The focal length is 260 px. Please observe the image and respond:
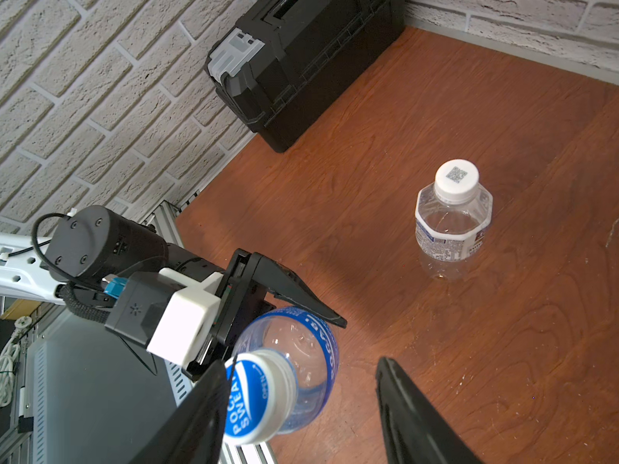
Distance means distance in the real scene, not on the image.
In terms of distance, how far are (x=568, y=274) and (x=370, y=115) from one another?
15.50 inches

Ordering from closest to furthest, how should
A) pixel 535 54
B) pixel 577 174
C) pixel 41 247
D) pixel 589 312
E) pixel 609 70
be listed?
pixel 41 247
pixel 589 312
pixel 577 174
pixel 609 70
pixel 535 54

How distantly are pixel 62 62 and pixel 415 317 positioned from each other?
2.303ft

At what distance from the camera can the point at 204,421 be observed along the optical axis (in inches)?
2.74

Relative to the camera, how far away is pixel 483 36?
490 millimetres

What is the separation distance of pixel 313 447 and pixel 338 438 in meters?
0.04

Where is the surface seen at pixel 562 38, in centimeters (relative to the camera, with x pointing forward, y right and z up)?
(40.8, 39.5, 28.2)

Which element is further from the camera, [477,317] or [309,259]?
[309,259]

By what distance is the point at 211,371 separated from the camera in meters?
0.08

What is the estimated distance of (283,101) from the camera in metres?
0.50

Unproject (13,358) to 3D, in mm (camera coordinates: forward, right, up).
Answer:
(688, -794, -317)

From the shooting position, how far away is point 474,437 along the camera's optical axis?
30.7 cm

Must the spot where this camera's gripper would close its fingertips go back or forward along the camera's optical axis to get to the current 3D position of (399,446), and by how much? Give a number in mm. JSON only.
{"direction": "back", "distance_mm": 20}

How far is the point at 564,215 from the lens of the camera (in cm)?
35.0

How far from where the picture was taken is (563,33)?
1.323ft

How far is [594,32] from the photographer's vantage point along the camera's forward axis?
1.240 feet

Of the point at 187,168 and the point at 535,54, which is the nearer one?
the point at 535,54

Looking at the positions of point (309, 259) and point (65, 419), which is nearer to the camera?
point (309, 259)

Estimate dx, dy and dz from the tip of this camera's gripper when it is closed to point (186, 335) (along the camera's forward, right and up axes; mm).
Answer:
(38, -62, 0)

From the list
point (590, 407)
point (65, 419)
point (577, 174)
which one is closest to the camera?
point (590, 407)

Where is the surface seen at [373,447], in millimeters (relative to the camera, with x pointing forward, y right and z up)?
(340, 83, -259)

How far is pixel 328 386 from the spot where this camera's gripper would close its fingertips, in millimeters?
78

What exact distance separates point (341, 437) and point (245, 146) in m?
0.58

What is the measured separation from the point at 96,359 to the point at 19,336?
0.38m

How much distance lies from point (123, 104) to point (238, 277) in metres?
0.53

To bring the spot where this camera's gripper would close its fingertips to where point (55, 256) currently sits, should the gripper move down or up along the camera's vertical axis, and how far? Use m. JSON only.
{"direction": "up", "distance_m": 0.031}

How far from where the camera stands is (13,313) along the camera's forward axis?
2.372 ft
